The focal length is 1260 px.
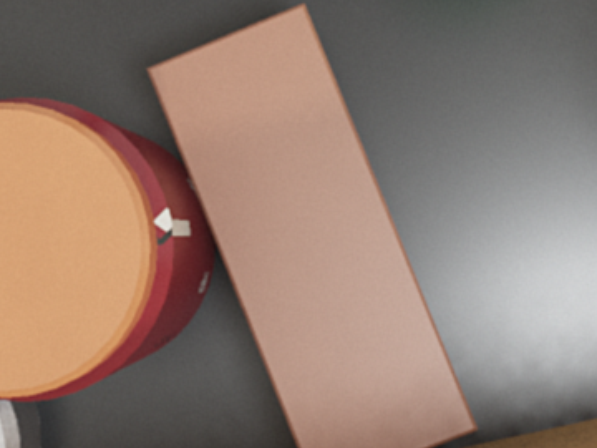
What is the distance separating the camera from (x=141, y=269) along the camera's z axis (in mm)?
331

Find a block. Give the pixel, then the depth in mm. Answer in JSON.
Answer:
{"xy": [310, 249], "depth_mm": 399}

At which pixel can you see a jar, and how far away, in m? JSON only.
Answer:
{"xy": [33, 249], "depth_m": 0.333}

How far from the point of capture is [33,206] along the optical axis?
0.333 meters

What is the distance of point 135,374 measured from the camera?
0.451 m

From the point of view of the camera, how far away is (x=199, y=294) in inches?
16.81

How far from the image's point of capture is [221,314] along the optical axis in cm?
45.0

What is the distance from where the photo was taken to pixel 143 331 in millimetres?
350

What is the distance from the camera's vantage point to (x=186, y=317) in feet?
1.391

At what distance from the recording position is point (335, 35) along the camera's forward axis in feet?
1.472

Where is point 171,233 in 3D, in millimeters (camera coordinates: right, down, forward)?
(-35, 3, 351)
